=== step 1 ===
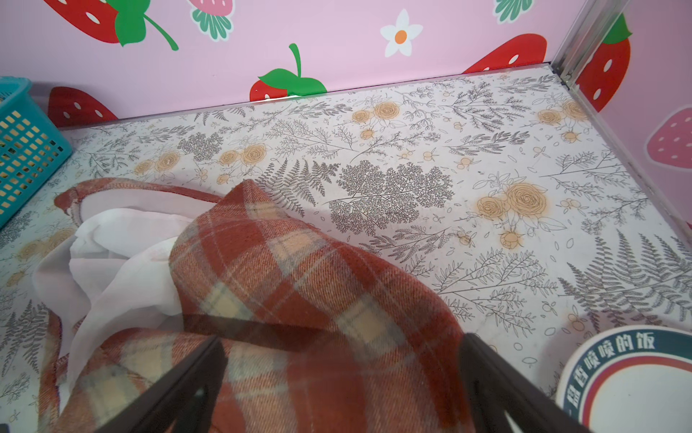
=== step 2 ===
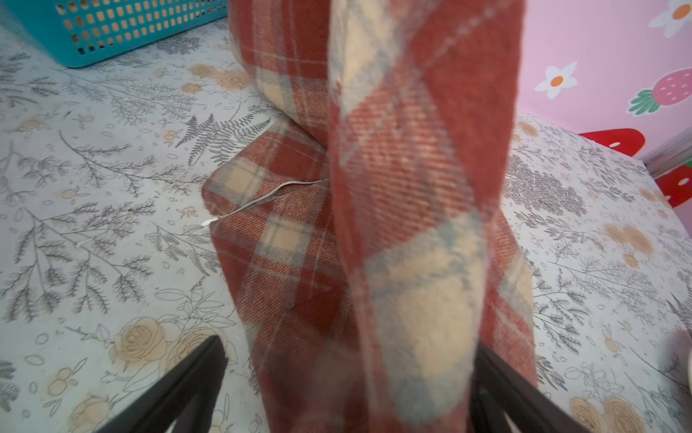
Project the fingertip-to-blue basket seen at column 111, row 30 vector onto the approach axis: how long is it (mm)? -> 282
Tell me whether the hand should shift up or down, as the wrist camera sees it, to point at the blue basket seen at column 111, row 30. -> up
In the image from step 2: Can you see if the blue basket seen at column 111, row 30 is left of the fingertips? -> Yes.
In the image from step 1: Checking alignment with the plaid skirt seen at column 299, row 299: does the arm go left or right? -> left
